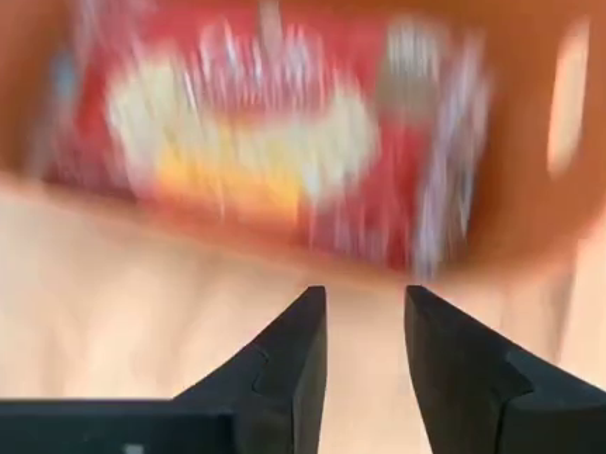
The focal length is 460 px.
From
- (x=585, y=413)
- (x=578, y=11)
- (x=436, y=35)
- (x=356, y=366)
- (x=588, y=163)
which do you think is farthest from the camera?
(x=356, y=366)

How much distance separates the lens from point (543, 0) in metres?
0.184

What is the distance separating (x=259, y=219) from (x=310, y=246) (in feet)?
0.076

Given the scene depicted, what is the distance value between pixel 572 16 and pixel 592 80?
3.8cm

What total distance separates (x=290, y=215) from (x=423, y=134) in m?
0.067

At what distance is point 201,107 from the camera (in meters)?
0.199

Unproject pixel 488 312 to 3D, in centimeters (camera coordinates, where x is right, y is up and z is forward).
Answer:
(9.8, -4.5, 23.3)

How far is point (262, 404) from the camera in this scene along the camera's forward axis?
0.181ft

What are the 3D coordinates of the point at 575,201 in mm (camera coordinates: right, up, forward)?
(91, 8, 146)

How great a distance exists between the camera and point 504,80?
21.2 cm

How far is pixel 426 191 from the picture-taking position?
7.18 inches

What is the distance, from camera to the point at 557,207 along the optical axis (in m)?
0.154

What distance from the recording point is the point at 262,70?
0.657 feet

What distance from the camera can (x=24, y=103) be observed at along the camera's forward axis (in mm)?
237

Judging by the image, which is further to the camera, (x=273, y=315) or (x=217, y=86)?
(x=273, y=315)

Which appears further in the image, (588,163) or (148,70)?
(148,70)

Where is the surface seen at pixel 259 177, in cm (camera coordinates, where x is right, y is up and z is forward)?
(-1.8, 2.0, 18.9)

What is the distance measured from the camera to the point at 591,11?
165 millimetres

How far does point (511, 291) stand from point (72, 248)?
0.239 metres

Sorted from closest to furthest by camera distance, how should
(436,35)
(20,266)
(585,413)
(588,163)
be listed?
(585,413), (588,163), (436,35), (20,266)

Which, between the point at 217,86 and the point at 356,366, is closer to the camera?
the point at 217,86

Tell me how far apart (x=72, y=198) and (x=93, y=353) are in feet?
0.300

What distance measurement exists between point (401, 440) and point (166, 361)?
0.404ft
